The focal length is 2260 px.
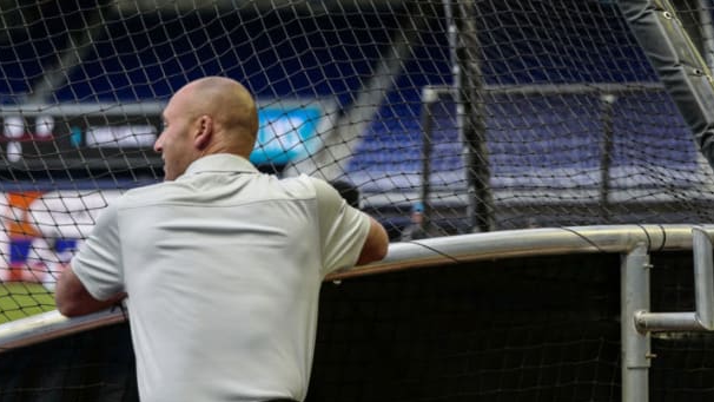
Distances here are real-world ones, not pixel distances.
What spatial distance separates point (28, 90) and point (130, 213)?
1043 centimetres

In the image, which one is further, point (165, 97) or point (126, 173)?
point (165, 97)

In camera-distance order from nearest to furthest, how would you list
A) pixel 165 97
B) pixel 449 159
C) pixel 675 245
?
pixel 675 245
pixel 449 159
pixel 165 97

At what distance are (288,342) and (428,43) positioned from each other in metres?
8.21

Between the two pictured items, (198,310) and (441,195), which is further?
(441,195)

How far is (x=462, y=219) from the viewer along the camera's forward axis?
8.31 metres

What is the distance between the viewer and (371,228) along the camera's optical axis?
4.24 meters

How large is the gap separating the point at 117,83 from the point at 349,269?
1114 cm

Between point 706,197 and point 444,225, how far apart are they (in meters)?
1.38

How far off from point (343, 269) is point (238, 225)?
0.48 m

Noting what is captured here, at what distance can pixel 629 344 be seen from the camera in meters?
4.84

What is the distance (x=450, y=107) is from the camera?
34.5 ft

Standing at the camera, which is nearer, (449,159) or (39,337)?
(39,337)

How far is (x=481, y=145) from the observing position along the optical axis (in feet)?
24.5

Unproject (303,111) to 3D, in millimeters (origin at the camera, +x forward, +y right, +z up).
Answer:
(12645, -300, 501)

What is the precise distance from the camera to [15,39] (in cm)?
1427

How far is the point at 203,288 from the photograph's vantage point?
374cm

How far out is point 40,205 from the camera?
13.3 metres

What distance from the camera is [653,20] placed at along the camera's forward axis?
6.29m

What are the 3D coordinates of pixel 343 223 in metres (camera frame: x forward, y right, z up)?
(4.15, -0.02, -0.04)

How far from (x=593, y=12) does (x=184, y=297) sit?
17.7ft

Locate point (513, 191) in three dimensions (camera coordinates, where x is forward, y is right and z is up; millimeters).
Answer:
(8106, 561, 34)

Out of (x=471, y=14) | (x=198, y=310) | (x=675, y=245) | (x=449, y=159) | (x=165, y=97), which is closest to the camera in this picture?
(x=198, y=310)
